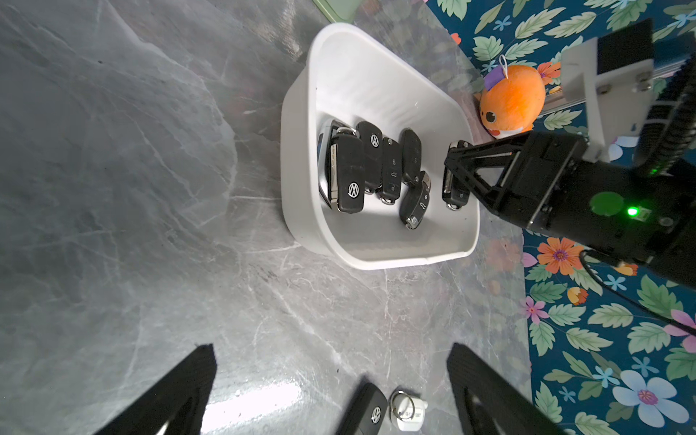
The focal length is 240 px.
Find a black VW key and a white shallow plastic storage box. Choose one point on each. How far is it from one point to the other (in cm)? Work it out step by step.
Black VW key: at (346, 182), depth ~ 20.9 cm
White shallow plastic storage box: at (356, 83), depth ~ 22.4 cm
Gap in the image plane ~ 8.8 cm
Depth gap = 22.4 - 20.9 = 1.5 cm
Total distance = sqrt(gap in the image plane**2 + depth gap**2) = sqrt(8.8**2 + 1.5**2) = 8.9 cm
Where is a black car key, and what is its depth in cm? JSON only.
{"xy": [417, 200], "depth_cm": 28.7}
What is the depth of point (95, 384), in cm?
12.4
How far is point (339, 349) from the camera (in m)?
0.224
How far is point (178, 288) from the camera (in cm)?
15.0
